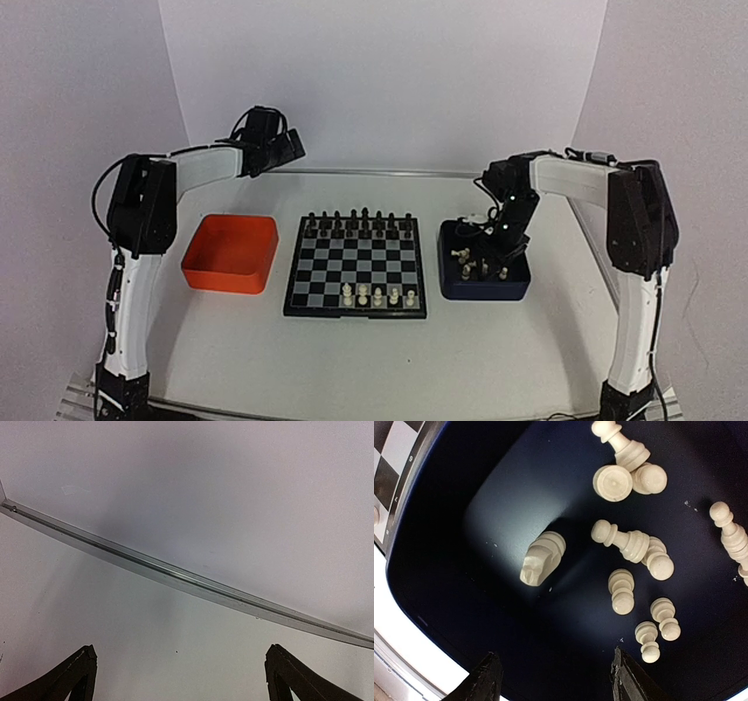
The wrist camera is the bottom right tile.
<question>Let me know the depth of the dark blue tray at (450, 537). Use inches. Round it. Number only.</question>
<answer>5</answer>
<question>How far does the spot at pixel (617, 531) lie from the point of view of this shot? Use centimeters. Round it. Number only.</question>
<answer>10</answer>
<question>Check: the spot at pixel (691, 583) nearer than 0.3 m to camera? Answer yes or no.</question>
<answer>yes</answer>
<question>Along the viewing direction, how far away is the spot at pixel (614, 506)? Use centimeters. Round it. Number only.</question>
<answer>10</answer>
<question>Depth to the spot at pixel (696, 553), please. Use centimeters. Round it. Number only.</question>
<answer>10</answer>
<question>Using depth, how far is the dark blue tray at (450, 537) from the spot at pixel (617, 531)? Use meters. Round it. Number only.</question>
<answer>0.11</answer>
